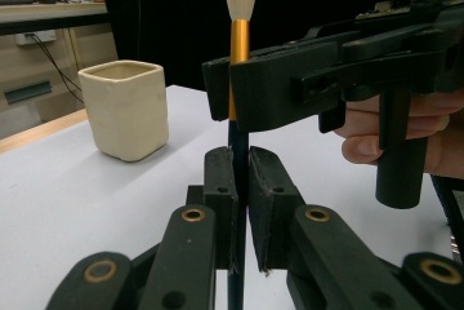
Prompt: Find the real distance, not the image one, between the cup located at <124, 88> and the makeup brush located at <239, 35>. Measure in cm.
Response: 22.5

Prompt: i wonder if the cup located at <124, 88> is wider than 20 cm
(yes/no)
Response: no

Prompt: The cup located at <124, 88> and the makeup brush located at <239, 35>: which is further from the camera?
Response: cup

